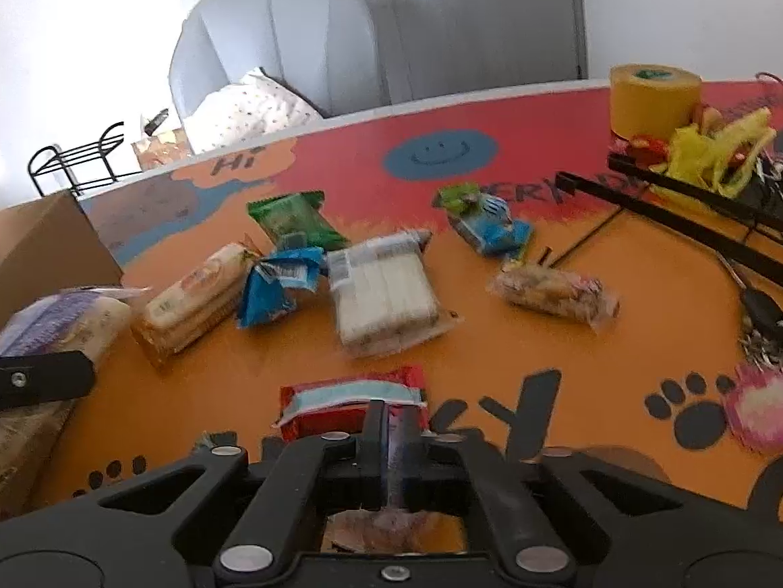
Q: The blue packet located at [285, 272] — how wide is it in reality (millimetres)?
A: about 34 mm
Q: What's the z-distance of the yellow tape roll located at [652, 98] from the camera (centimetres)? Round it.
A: about 33 cm
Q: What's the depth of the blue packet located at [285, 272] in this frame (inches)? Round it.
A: about 11 in
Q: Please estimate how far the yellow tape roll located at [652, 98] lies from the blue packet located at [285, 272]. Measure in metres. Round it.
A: about 0.30 m
